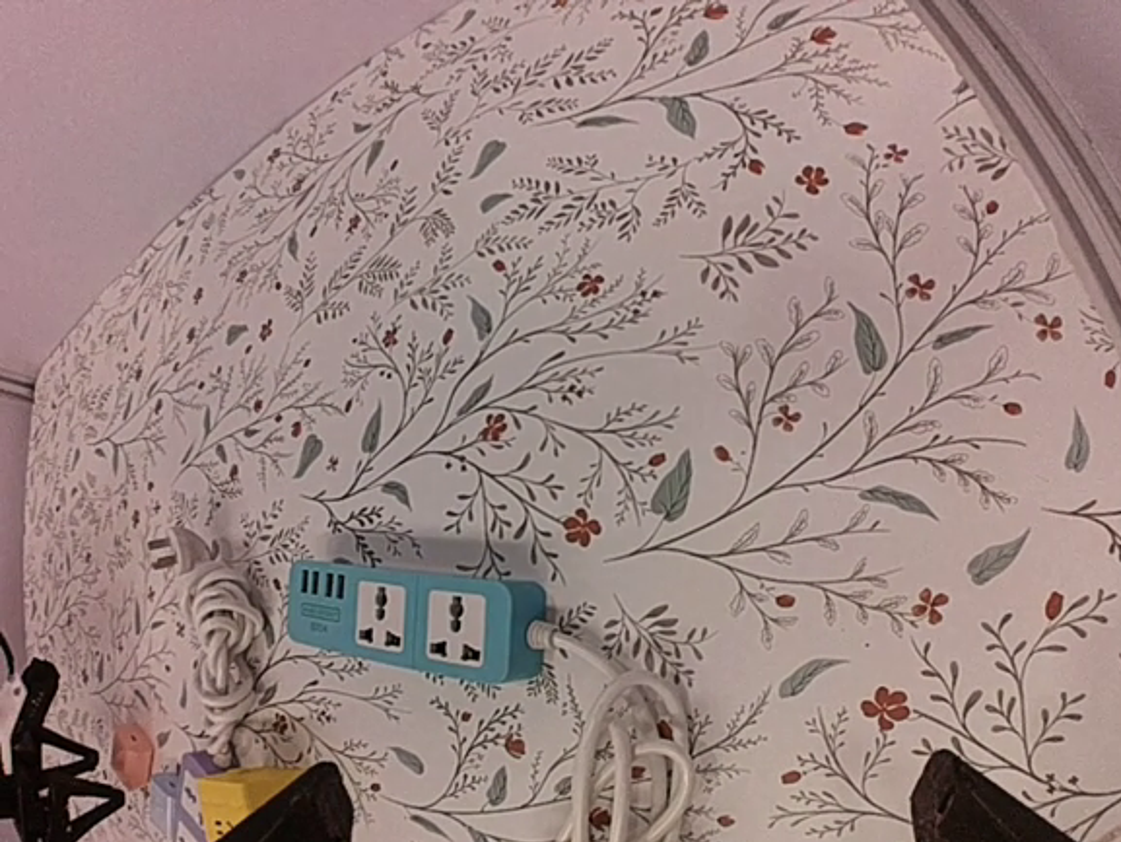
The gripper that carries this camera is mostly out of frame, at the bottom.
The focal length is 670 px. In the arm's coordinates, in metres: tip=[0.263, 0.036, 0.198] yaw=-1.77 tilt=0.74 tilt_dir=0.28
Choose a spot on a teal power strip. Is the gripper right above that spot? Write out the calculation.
Teal power strip: pixel (438, 623)
Where the gripper would land: (805, 671)
Gap right in the picture ≈ -0.166 m
Gap up in the picture ≈ 0.023 m
Picture right, in the arm's axes = (cos(yaw), sin(yaw)) = (cos(-1.77), sin(-1.77)) = (-0.198, -0.980)
Picture up, in the arm's axes = (-sin(yaw), cos(yaw)) = (0.980, -0.198)
Move = gap right · picture right + gap up · picture up = -0.166 · (-0.198, -0.980) + 0.023 · (0.980, -0.198) = (0.055, 0.158) m
Goal = tip + move = (0.263, 0.036) + (0.055, 0.158) = (0.318, 0.194) m
Distance to move = √(0.055² + 0.158²) = 0.167 m
Lined up (within 0.02 m)? 0.167 ≥ 0.02, so no
